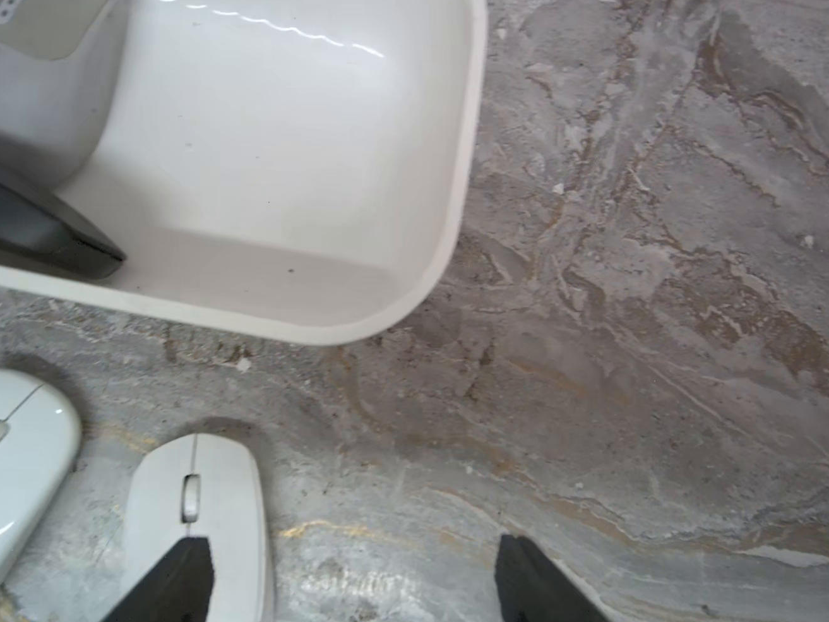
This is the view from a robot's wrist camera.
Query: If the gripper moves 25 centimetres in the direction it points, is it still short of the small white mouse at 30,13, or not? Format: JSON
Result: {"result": false}
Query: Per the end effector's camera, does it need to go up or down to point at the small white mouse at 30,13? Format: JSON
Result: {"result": "up"}
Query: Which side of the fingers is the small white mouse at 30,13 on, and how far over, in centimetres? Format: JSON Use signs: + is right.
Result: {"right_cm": -14.0}
